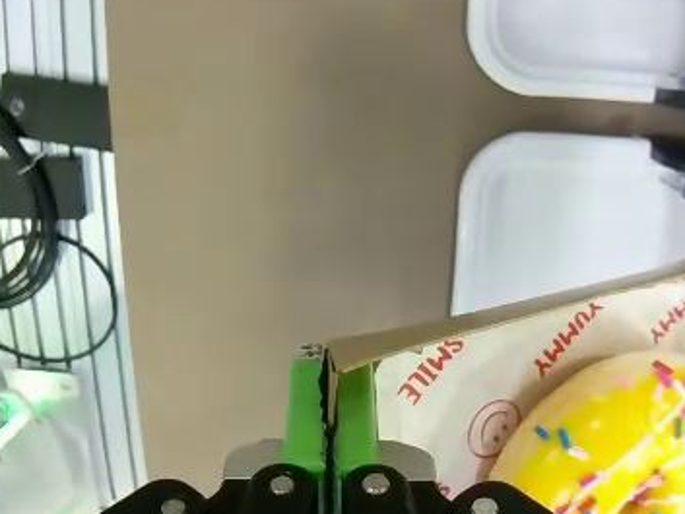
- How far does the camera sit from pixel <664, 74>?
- 43.8 cm
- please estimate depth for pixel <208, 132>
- 47.3 cm
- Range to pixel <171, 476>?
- 57.1 cm
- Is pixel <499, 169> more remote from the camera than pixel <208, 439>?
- no
